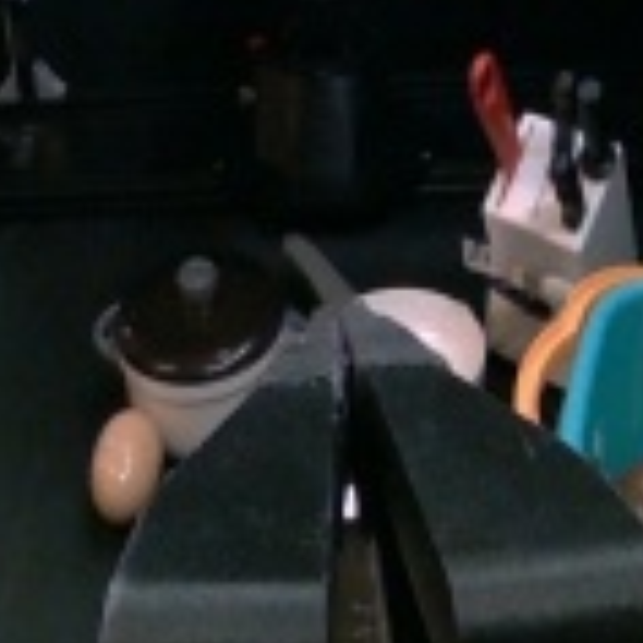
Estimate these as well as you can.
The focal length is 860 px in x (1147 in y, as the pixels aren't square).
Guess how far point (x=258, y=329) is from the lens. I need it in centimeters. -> The z-distance from the camera to point (x=258, y=329) is 54.8 centimetres.
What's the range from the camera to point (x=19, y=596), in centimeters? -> Point (x=19, y=596) has a depth from the camera of 50.2 centimetres.
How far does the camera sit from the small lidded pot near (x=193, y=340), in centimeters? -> The camera is separated from the small lidded pot near (x=193, y=340) by 54.3 centimetres.
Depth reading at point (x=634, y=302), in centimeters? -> Point (x=634, y=302) has a depth from the camera of 47.2 centimetres.
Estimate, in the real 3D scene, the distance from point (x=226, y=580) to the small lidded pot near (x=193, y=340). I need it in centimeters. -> A string stretched from point (x=226, y=580) to the small lidded pot near (x=193, y=340) would measure 47.3 centimetres.
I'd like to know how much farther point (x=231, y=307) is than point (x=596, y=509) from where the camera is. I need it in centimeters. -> Taking point (x=596, y=509) as the reference, point (x=231, y=307) is farther away by 47.8 centimetres.
